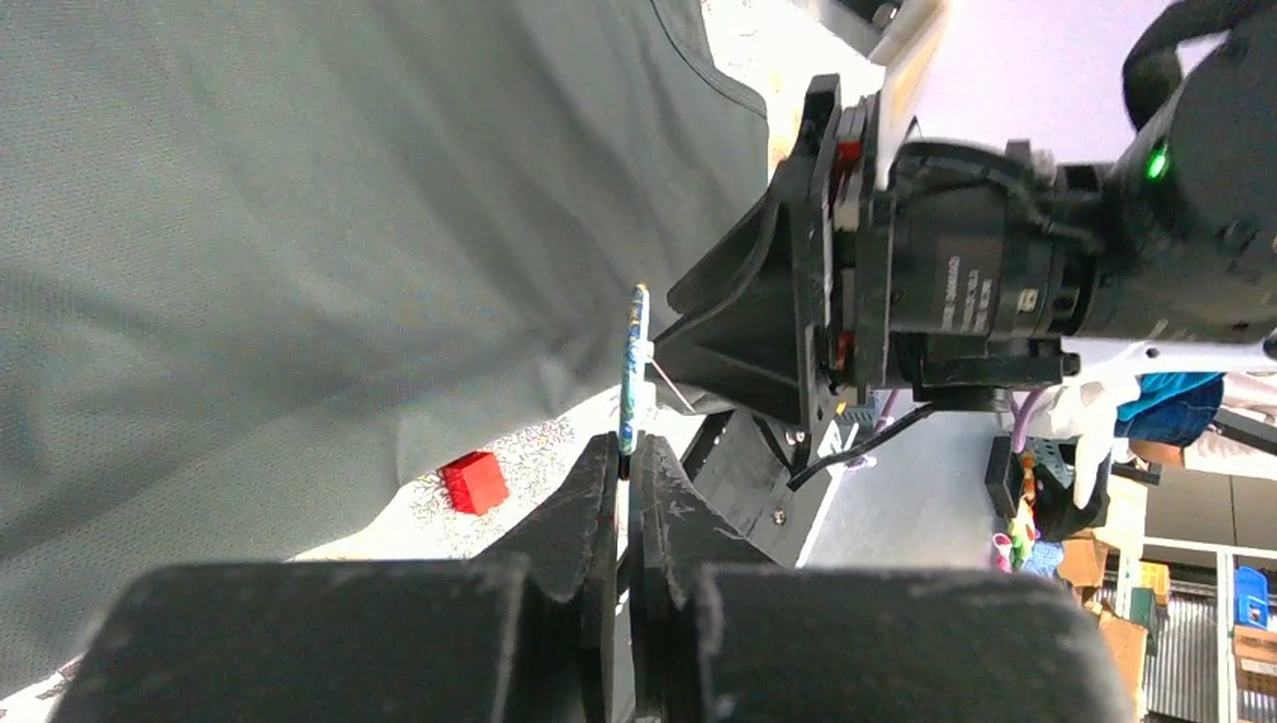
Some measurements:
- What's the depth of the red cube @ (472, 475) in this frame?
1) 0.116 m
2) 0.247 m
- 2
- Need depth of the fabric @ (348, 199) from the camera.
1) 0.103 m
2) 0.228 m
3) 0.154 m
- 2
- What gripper opening do I need for the red cube @ (472, 475)?
1) 0.039 m
2) 0.021 m
- 2
